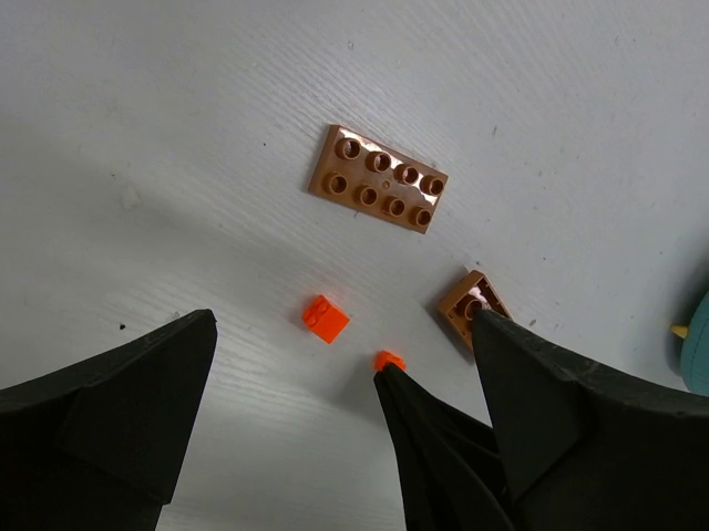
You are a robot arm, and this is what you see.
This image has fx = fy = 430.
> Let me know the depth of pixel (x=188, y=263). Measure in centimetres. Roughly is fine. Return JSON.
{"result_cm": 18}
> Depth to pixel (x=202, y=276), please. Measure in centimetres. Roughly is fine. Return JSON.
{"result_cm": 19}
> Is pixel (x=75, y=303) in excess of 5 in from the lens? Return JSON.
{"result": true}
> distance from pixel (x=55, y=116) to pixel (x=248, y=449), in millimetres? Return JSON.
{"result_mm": 174}
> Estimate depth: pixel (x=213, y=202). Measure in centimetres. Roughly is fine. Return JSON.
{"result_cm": 18}
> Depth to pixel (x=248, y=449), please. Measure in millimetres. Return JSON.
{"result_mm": 228}
